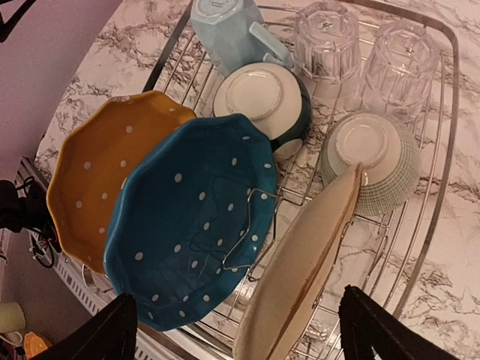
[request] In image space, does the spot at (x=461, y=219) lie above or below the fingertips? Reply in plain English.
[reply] In the picture, the spot at (x=461, y=219) is above the fingertips.
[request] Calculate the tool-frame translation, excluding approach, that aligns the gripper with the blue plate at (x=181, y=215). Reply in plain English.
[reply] Aligning the claw with the blue plate at (x=181, y=215) in the end effector's frame takes 4.1cm to the left and 2.3cm down.
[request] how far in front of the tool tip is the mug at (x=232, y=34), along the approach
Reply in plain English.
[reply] The axial distance from the jaws to the mug at (x=232, y=34) is 21.5cm.
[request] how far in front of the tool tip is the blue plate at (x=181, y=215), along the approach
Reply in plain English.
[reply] The axial distance from the jaws to the blue plate at (x=181, y=215) is 10.0cm.
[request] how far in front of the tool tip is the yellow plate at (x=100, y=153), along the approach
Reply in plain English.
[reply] The axial distance from the jaws to the yellow plate at (x=100, y=153) is 13.9cm.
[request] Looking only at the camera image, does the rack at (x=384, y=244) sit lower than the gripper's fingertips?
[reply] No.
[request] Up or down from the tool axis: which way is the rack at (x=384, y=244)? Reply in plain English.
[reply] In gripper coordinates, pointing straight at the rack at (x=384, y=244) requires the gripper to move down.
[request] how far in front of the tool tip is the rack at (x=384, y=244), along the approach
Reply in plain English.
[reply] The axial distance from the jaws to the rack at (x=384, y=244) is 13.8cm.
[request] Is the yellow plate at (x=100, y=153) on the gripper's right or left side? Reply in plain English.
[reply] The yellow plate at (x=100, y=153) lies to the gripper's left.
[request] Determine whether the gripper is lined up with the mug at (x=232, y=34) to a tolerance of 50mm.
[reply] No.
